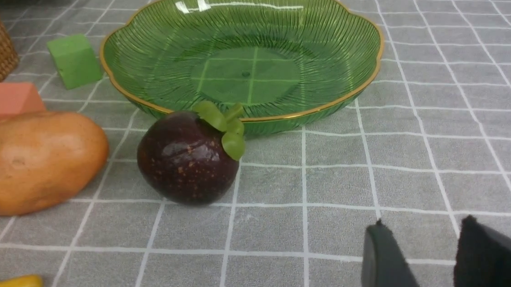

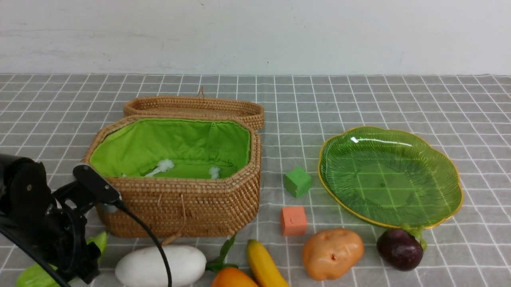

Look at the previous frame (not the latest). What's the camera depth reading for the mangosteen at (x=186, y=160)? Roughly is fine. about 25 cm
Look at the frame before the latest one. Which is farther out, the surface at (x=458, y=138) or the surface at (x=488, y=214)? the surface at (x=458, y=138)
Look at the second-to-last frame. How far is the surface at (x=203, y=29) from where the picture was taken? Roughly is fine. about 46 cm
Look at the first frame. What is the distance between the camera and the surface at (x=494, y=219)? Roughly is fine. about 27 cm
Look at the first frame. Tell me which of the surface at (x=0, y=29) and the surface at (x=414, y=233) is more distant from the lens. the surface at (x=0, y=29)
